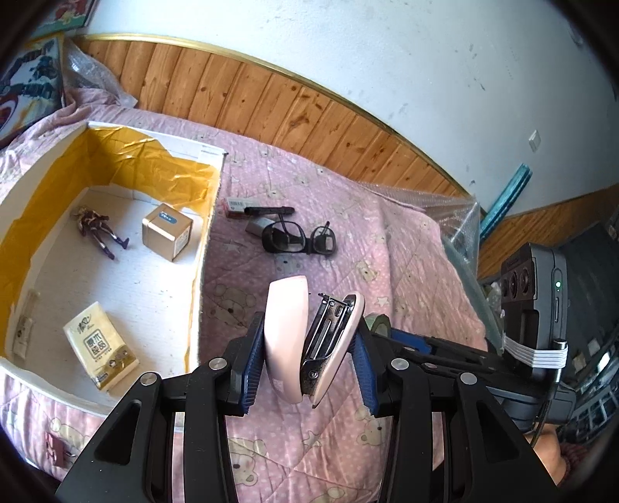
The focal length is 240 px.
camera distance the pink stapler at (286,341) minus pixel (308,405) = -14.3 cm.
